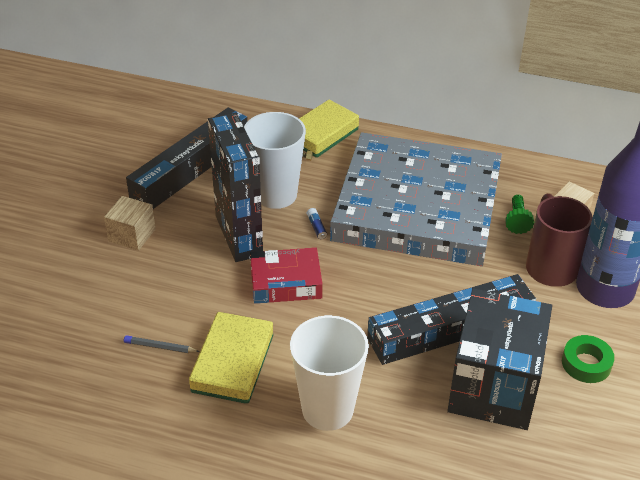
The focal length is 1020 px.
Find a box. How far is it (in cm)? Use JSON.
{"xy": [236, 185], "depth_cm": 126.3}
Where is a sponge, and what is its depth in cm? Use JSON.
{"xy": [231, 357], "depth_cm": 120.2}
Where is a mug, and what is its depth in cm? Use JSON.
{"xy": [555, 246], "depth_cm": 128.0}
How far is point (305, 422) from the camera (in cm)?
116.7
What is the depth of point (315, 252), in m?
1.329
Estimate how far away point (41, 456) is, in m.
1.131
